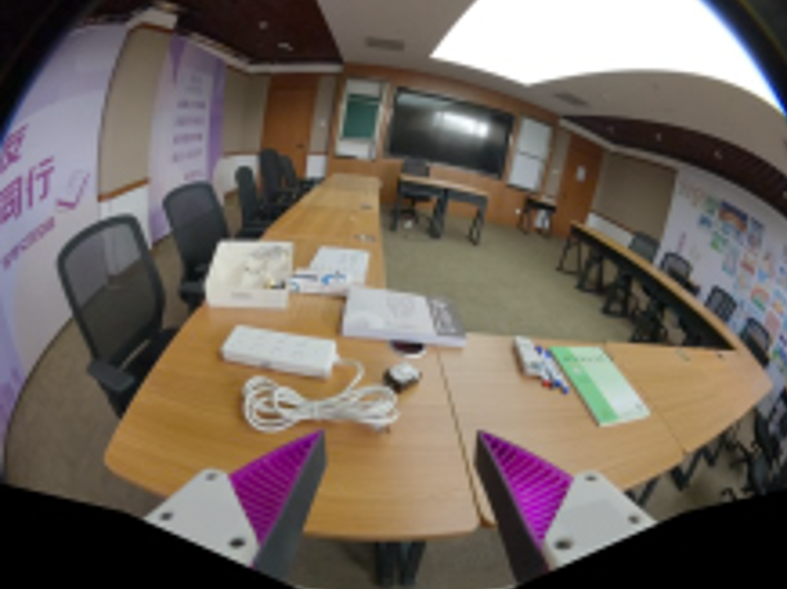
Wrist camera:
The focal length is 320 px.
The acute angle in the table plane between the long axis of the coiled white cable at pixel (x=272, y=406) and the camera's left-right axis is 9 degrees.
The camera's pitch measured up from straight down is 64 degrees.
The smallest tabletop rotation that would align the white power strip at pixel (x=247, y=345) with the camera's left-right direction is 1 degree.
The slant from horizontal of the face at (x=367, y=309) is 1 degree.
